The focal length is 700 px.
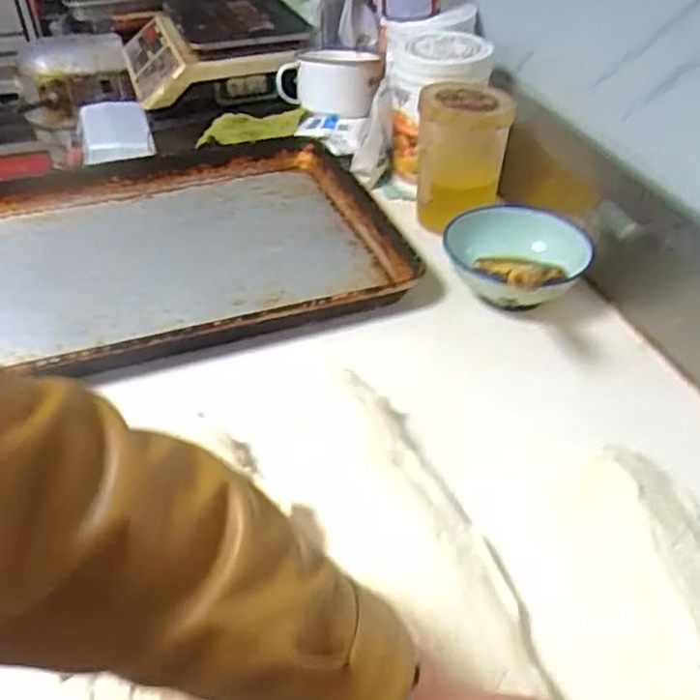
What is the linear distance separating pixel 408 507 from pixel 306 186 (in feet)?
2.052

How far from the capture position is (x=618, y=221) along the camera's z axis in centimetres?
82.3

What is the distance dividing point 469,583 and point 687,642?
0.450 ft

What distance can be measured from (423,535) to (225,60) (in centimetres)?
95.3

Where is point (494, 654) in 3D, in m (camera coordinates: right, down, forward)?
(0.093, 0.195, 0.449)

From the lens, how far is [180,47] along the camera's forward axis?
3.945ft

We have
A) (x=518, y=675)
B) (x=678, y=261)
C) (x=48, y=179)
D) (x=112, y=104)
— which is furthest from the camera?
(x=112, y=104)

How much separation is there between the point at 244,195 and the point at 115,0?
969 millimetres

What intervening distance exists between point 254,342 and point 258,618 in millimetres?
492

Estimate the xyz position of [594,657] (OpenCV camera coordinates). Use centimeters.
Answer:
(16.5, 20.8, 47.2)

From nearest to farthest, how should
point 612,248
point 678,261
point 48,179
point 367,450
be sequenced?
point 367,450, point 678,261, point 612,248, point 48,179

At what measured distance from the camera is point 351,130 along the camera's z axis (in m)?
1.089

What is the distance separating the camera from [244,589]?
28.0 cm

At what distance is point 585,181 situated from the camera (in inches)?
32.98

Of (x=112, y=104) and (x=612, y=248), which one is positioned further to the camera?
(x=112, y=104)

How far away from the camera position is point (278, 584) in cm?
28.6

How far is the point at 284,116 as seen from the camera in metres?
1.156

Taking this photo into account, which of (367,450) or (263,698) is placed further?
(367,450)

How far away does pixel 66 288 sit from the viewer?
32.50 inches

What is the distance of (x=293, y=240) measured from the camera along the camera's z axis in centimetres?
90.4

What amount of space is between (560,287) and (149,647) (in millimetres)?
579

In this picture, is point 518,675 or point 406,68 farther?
point 406,68

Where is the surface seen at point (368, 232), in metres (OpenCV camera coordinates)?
(0.024, -0.151, 0.901)
